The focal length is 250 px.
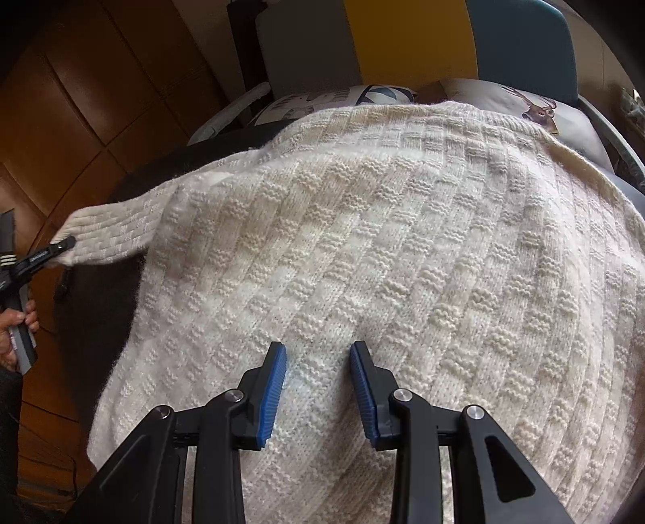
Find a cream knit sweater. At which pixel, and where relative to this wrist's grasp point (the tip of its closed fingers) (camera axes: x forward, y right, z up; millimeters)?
[383, 242], offset (19, 40, 60)

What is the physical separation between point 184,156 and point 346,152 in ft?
1.53

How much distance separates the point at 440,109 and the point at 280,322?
26.0 centimetres

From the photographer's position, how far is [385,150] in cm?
18.1

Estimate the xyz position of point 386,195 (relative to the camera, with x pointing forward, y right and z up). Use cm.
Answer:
(16.1, 4.9, 6.0)

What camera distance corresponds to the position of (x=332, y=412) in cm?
10.6

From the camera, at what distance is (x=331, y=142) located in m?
0.21

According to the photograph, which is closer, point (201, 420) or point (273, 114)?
point (201, 420)

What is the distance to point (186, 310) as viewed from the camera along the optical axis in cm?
17.2

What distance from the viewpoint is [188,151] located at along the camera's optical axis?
18.71 inches

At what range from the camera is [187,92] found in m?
0.90

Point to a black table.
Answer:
[100, 302]

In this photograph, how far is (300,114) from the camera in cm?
57.4

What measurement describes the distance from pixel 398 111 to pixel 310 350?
0.24 m

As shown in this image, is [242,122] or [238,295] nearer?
[238,295]

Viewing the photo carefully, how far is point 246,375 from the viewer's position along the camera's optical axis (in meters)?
0.10

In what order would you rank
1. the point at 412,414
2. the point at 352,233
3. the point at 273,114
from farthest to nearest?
the point at 273,114, the point at 352,233, the point at 412,414

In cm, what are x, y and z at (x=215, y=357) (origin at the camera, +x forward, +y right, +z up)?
(14.0, -6.3, -4.8)

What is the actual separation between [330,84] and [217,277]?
0.86 metres
